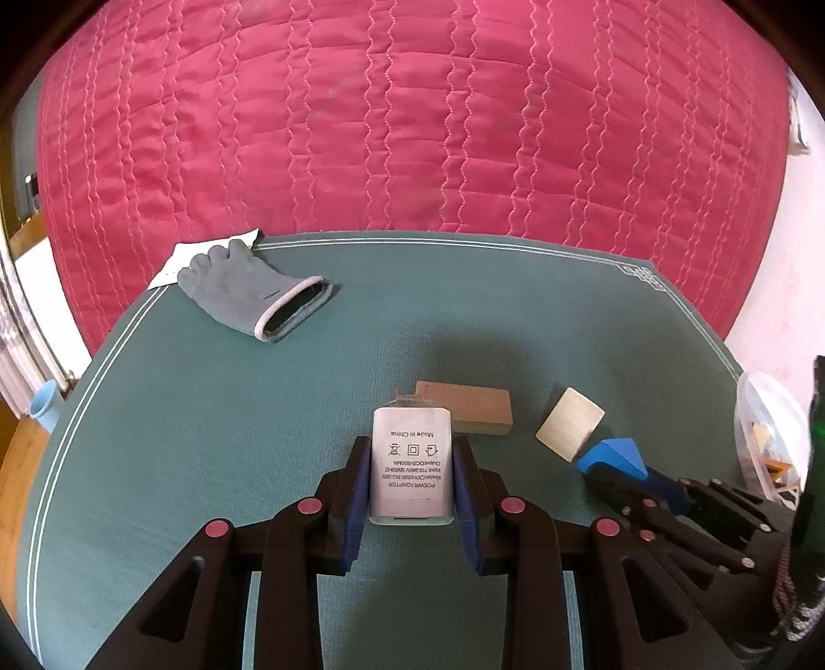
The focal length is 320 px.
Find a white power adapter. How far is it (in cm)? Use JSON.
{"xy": [411, 464], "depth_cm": 10.7}
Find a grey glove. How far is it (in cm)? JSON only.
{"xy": [247, 288], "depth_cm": 26.5}
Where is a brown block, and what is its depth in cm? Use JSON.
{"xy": [476, 409], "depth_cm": 18.7}
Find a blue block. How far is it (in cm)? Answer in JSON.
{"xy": [613, 455], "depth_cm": 14.4}
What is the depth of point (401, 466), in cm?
10.6
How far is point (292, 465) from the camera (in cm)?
16.8
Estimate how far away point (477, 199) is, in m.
0.388
